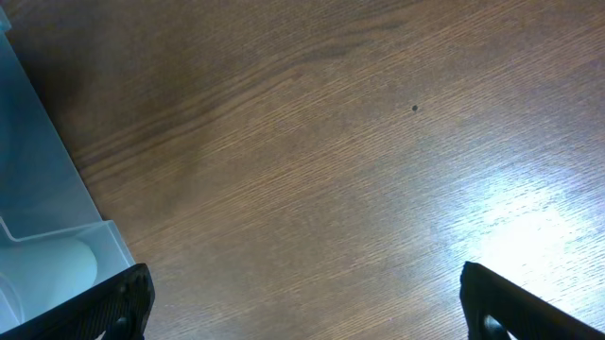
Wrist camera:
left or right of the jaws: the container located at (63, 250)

left

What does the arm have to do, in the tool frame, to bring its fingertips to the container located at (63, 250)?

left: 8.0 in, down: 4.0 in and forward: 5.3 in

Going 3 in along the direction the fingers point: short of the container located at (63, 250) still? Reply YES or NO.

YES

